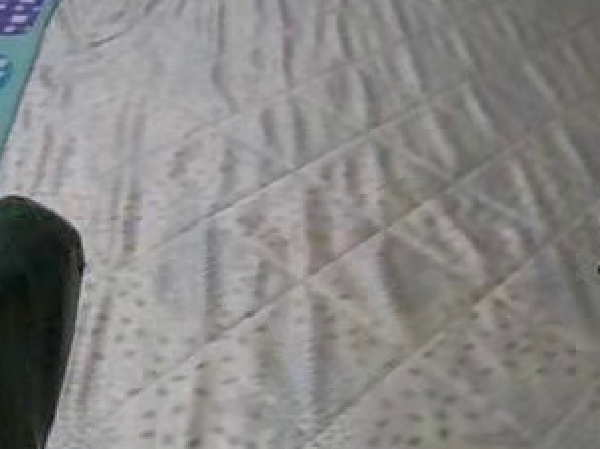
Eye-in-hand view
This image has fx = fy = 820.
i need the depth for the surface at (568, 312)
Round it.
24 inches or so.
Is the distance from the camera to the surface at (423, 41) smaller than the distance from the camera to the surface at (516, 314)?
no
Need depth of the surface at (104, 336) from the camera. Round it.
I'd say 22 inches.
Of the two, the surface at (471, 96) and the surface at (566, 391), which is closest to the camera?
The surface at (566, 391) is the nearer one.
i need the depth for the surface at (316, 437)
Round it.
Roughly 20 inches from the viewpoint.
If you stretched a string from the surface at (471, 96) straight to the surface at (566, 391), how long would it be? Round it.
About 15 inches.
